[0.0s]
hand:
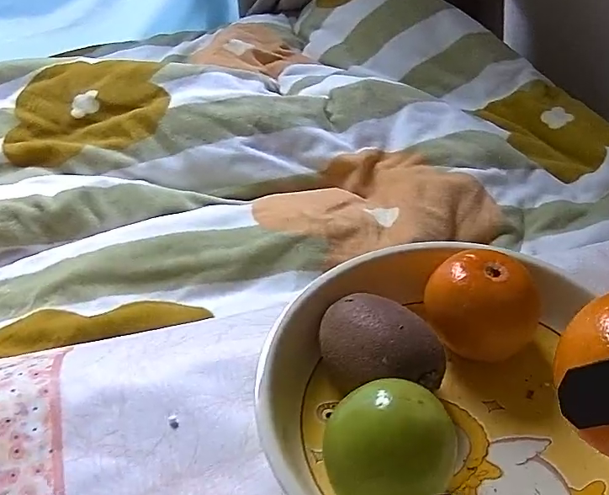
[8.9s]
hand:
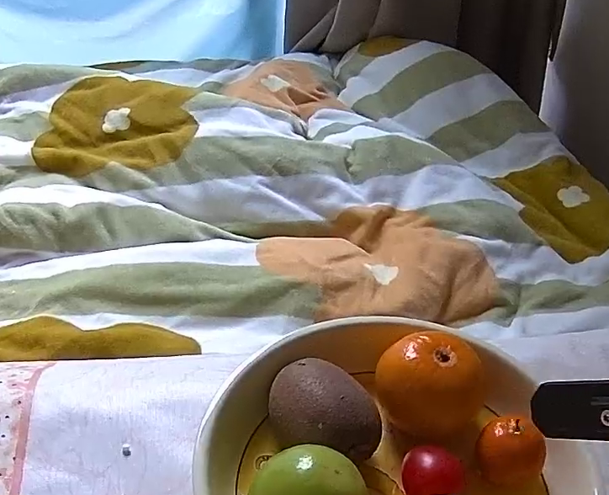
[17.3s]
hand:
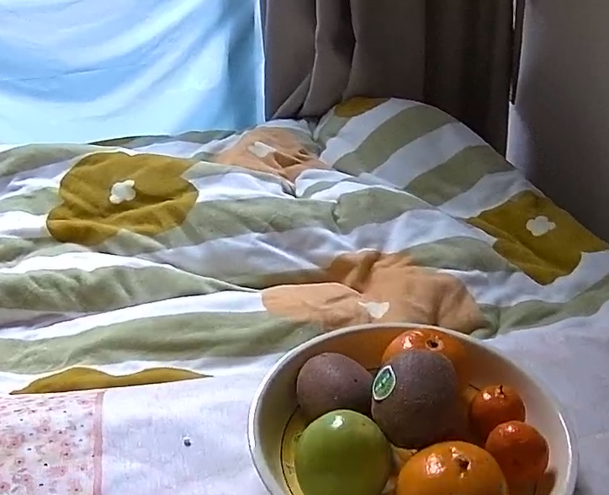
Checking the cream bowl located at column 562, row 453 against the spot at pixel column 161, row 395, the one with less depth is the cream bowl located at column 562, row 453.
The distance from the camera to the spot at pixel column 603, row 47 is 116.9 centimeters.
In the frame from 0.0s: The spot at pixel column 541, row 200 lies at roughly 75.0 centimeters from the camera.
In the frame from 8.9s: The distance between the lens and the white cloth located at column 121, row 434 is 31.3 centimeters.
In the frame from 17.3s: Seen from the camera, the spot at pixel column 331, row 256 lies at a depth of 91.4 centimeters.
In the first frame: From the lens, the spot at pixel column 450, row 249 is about 33.8 centimeters away.
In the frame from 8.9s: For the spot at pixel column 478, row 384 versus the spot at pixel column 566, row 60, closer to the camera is the spot at pixel column 478, row 384.
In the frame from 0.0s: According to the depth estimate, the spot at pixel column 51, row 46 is 132.9 centimeters from the camera.
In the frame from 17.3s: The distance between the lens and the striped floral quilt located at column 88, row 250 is 92.8 centimeters.
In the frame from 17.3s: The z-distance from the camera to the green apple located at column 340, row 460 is 31.4 centimeters.
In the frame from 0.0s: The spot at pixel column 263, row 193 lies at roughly 77.8 centimeters from the camera.
